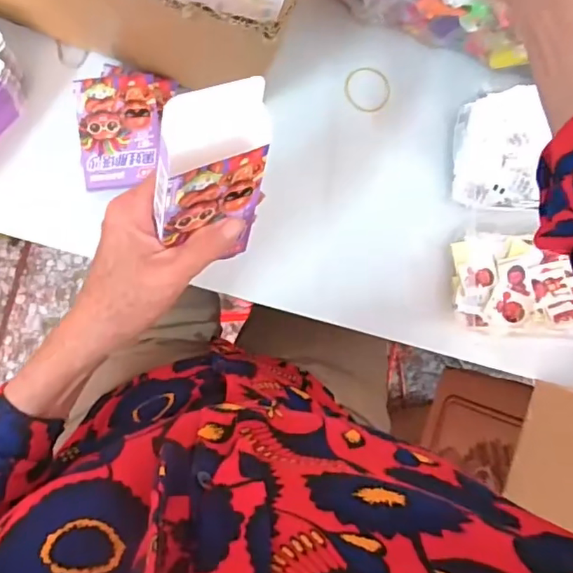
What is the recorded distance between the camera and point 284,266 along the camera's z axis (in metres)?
0.51

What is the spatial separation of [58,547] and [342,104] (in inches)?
16.66

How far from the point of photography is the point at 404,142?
519 mm

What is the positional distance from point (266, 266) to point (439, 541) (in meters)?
0.29

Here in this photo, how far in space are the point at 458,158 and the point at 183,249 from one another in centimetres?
32.1

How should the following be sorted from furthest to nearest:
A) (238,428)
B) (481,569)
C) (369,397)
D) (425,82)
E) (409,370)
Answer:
(409,370)
(369,397)
(425,82)
(238,428)
(481,569)

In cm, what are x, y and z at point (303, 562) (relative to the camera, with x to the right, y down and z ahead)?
(0.7, 13.0, 26.2)

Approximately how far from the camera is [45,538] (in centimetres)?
24.0

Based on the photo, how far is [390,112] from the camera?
51.1 cm

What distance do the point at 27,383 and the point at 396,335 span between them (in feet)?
1.09

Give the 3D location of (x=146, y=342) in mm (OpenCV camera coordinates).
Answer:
(-143, 56, 528)

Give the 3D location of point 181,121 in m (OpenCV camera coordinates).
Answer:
(-0.053, -0.083, 0.255)

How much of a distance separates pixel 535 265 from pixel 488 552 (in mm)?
343

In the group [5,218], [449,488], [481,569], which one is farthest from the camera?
[5,218]

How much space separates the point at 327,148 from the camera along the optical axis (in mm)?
503

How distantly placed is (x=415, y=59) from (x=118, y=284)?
1.228 ft

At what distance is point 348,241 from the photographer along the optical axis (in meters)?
0.51

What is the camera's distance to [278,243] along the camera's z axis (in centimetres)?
50.3

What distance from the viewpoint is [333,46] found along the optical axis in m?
0.49

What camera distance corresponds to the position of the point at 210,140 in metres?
0.27

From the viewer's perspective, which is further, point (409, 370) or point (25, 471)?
point (409, 370)

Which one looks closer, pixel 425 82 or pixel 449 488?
pixel 449 488

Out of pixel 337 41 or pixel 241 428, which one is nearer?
pixel 241 428
